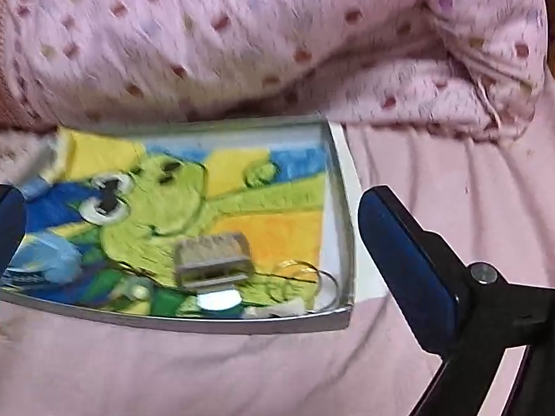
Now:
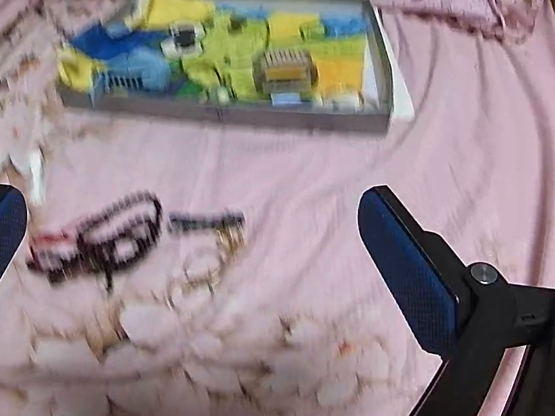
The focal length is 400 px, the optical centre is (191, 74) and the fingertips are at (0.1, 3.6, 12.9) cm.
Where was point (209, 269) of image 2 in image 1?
out of view
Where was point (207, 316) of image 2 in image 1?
out of view
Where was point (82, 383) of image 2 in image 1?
out of view
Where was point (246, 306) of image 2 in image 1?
out of view
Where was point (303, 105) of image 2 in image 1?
[234, 310]
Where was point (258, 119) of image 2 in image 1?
[182, 327]
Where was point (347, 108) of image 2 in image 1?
[290, 312]
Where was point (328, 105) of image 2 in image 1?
[263, 312]
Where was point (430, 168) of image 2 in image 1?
[403, 366]
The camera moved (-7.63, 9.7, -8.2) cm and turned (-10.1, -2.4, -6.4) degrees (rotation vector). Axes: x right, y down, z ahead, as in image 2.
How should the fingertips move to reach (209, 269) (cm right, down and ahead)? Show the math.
Match in image 1: out of view, so can't triangulate
Depth ≈ 25.5 cm
Right of the camera ≈ 1.2 cm
Down from the camera ≈ 13.6 cm
From the fingertips = (right, down, depth) − fingertips = (1.2, 13.6, 25.5) − (0.1, 3.6, 12.9) = (1.1, 10.0, 12.6) cm
Is that point where the fingertips would close? no
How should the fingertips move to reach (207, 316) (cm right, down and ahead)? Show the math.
Match in image 1: out of view, so can't triangulate
Depth ≈ 22.3 cm
Right of the camera ≈ 1.0 cm
Down from the camera ≈ 15.6 cm
From the fingertips = (right, down, depth) − fingertips = (1.0, 15.6, 22.3) − (0.1, 3.6, 12.9) = (0.9, 12.0, 9.4) cm
Is that point where the fingertips would close? no
